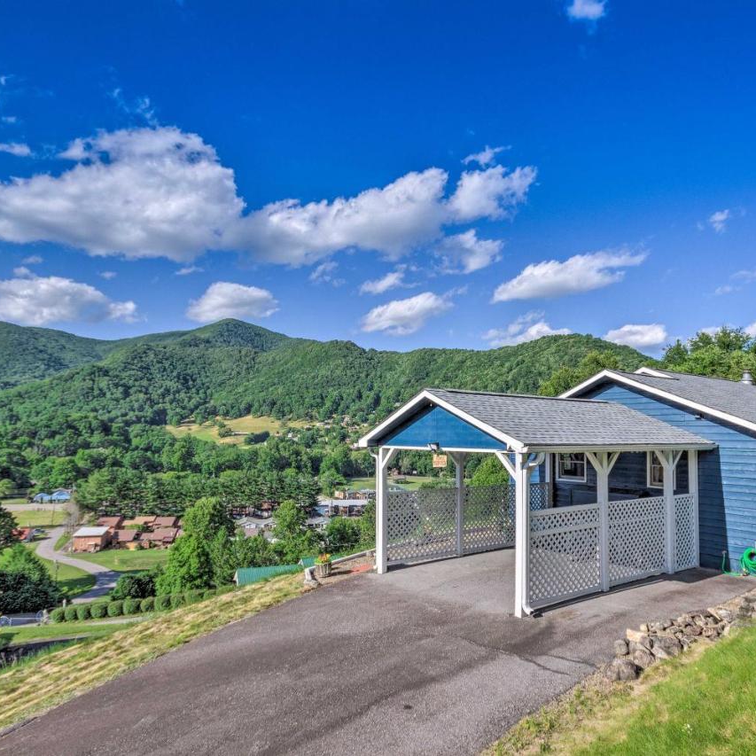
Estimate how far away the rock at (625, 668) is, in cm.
545.7
